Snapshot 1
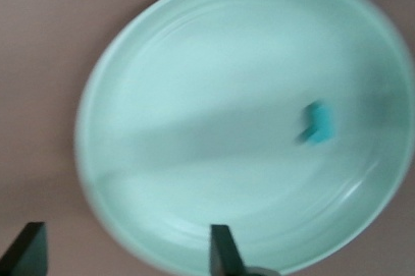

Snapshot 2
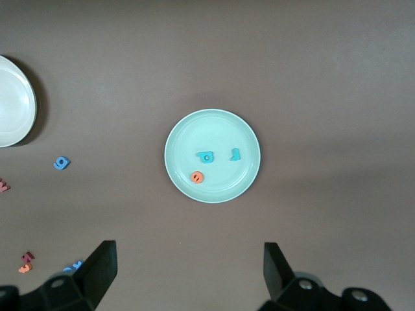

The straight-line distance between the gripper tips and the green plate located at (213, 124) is 0.38 metres.
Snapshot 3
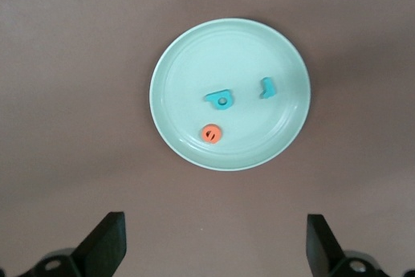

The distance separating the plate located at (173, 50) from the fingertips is 0.24 metres.
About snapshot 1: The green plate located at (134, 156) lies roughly 0.09 metres from the fingertips.
